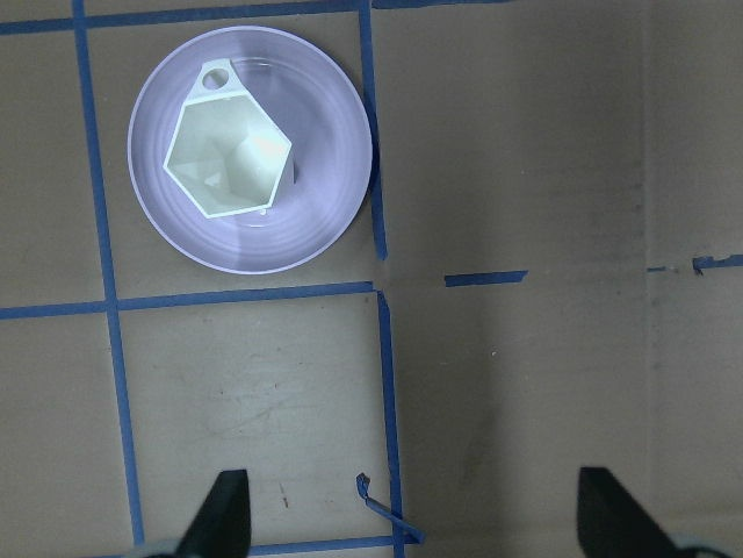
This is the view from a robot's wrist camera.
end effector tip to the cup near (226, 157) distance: 36 centimeters
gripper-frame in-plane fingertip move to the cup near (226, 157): 14 centimeters to the left / 13 centimeters up
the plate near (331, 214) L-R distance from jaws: 5 centimeters to the left
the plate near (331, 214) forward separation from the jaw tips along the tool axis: 31 centimeters
